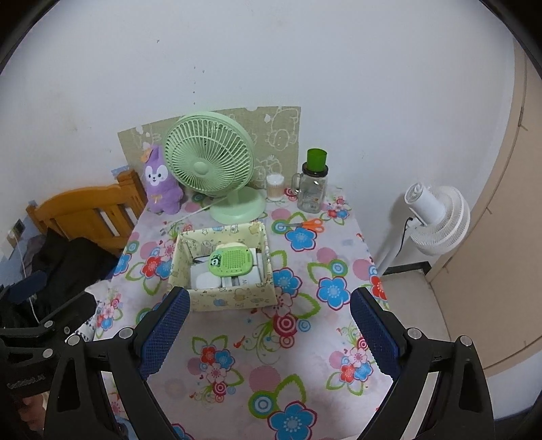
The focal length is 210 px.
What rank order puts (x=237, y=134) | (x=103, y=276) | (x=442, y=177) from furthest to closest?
(x=103, y=276) → (x=442, y=177) → (x=237, y=134)

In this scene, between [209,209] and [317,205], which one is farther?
[209,209]

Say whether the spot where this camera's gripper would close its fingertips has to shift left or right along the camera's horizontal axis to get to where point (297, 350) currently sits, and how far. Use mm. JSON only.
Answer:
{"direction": "right", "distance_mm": 53}

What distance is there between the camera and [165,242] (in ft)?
1.804

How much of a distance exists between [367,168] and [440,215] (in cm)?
33.2

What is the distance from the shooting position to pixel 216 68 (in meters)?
0.418

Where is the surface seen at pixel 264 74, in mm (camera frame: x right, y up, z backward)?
(-15, 422, -445)

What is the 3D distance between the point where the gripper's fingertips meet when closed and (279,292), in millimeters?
327

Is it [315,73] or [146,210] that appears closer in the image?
[315,73]

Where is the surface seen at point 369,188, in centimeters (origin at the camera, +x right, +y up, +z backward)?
(38.9, 16.7, -73.2)

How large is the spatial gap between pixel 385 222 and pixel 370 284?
0.552 m

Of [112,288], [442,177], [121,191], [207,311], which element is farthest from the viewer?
[442,177]

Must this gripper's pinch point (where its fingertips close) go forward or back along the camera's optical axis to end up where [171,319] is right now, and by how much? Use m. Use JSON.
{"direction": "back", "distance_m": 0.044}

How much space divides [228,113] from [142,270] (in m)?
0.501

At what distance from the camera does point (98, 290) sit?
57.8 cm

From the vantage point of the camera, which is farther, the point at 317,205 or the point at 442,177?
the point at 442,177

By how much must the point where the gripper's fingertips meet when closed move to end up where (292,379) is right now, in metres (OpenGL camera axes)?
(0.042, -0.235, -0.180)

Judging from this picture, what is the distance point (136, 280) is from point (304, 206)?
20.41 inches

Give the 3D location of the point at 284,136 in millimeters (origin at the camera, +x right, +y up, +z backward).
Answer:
(45, 288, -586)

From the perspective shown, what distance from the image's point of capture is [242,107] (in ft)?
1.684

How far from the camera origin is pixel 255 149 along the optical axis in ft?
2.007

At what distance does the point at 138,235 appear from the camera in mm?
571

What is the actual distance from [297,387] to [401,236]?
0.681 metres

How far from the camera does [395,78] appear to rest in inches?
16.65

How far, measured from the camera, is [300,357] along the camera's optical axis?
34.0cm

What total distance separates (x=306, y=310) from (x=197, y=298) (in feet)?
0.721

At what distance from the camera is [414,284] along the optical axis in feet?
3.884
